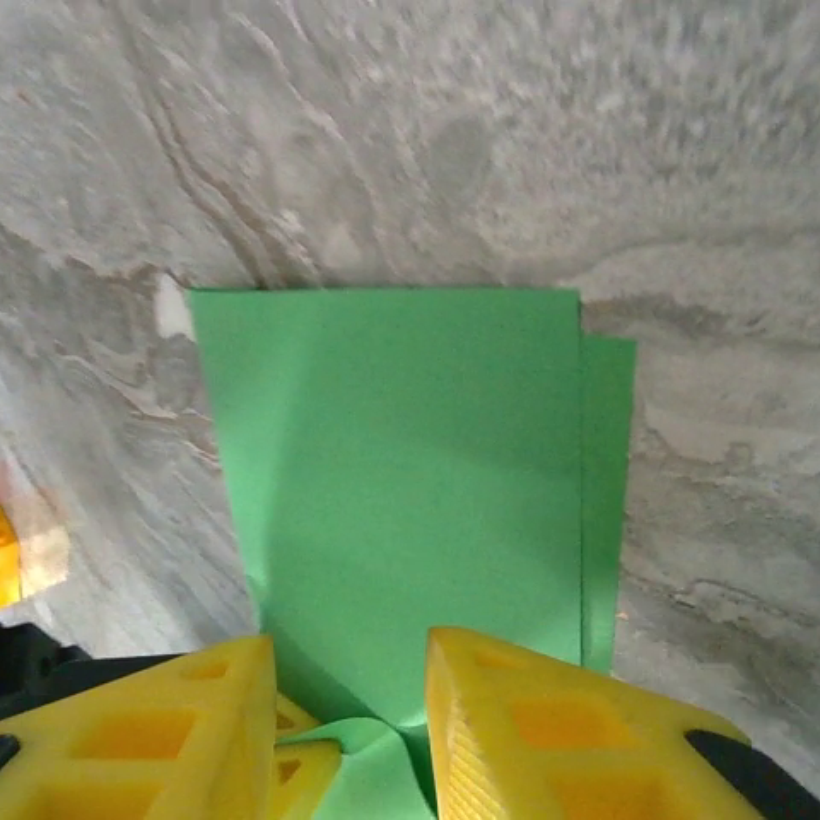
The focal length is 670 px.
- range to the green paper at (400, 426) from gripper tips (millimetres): 43
